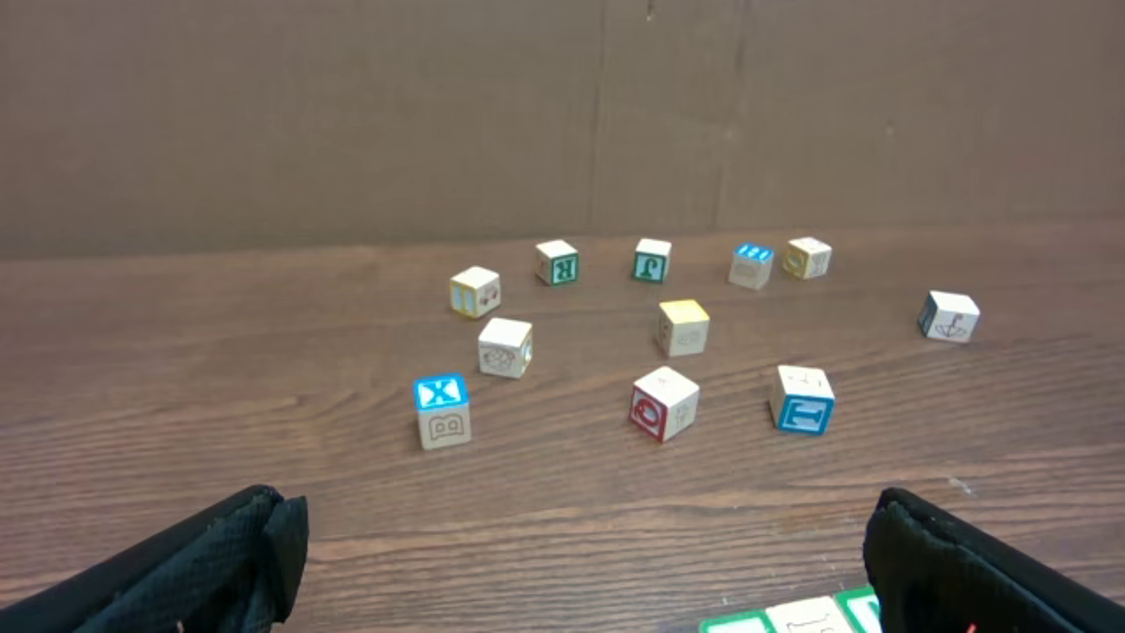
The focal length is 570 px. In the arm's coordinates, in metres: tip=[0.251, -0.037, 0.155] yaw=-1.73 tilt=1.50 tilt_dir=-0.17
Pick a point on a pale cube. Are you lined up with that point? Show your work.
Pale cube: at (505, 336)
Where the gripper would land, going straight down: below the image
Offset right in the image ≈ -0.034 m
Offset up in the image ≈ 0.269 m
Image right, in the arm's axes = (cos(yaw), sin(yaw)) = (cos(-1.73), sin(-1.73)) = (-0.159, -0.987)
Image up, in the arm's axes = (-sin(yaw), cos(yaw)) = (0.987, -0.159)
Move = offset right × image right + offset up × image up = -0.034 × (-0.159, -0.987) + 0.269 × (0.987, -0.159) = (0.271, -0.009) m
New position = tip + move = (0.251, -0.037) + (0.271, -0.009) = (0.522, -0.046) m
Length of the move = √(0.271² + (-0.009)²) = 0.271 m
Lined up (within 0.02 m)? 0.271 ≥ 0.02, so no
